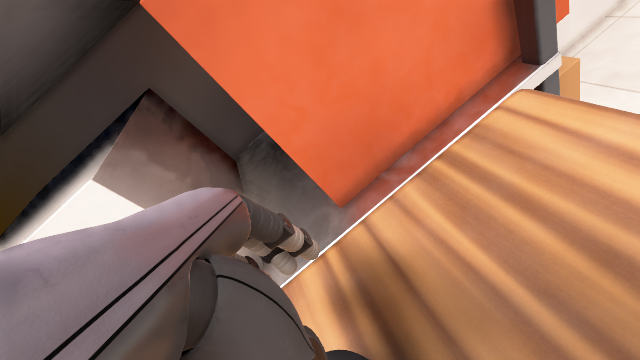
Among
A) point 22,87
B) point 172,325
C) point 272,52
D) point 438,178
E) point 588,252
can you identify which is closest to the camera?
point 172,325

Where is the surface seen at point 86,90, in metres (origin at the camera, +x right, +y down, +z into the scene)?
(-0.574, -0.220, 0.683)

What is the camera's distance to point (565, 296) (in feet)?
0.565

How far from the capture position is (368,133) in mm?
434

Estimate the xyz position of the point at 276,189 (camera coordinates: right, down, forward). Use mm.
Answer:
(-102, 22, 649)

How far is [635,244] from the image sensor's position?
16.8 cm

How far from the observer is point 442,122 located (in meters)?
0.477

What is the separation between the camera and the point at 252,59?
0.324m

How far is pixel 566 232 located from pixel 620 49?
1.579 m

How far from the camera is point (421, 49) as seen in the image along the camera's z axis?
1.298ft

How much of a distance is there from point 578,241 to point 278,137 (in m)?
0.319

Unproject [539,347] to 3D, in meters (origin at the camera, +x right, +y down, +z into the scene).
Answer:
(0.131, 0.100, 0.165)

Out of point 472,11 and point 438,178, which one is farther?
point 472,11

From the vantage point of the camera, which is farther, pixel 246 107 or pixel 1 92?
pixel 1 92

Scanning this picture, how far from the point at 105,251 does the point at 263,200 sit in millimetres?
607

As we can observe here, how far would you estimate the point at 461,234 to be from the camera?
0.756 ft

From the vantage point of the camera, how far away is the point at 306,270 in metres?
0.303

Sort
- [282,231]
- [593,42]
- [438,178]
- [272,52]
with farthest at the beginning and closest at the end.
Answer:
[593,42] > [272,52] > [438,178] > [282,231]

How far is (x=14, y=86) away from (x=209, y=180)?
1.038ft

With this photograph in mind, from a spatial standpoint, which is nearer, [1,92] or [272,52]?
[272,52]

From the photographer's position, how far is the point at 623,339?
0.149m

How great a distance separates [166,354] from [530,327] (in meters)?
0.208

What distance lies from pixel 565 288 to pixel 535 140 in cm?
12.8
